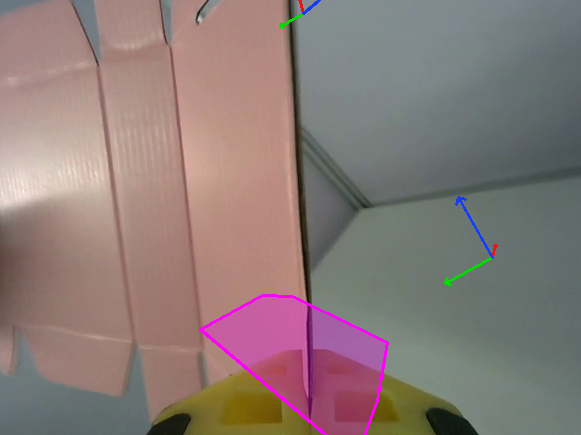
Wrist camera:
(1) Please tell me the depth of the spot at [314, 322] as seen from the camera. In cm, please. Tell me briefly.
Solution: The depth is 65.9 cm.
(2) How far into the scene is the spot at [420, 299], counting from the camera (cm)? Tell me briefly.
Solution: Roughly 49.9 cm from the viewpoint.
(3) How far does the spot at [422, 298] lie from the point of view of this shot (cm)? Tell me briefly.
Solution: It's roughly 49.8 cm from the lens.
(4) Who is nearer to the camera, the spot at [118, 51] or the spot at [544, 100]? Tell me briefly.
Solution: Closer: the spot at [118, 51]
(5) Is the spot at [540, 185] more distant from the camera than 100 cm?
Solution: nope
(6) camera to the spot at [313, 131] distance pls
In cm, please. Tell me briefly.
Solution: The spot at [313, 131] sits about 80.2 cm away.
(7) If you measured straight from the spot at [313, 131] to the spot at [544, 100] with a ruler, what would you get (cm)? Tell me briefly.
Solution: 44.3 cm
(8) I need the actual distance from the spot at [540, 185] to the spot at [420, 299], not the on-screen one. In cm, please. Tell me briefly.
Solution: Somewhere around 21.6 cm.
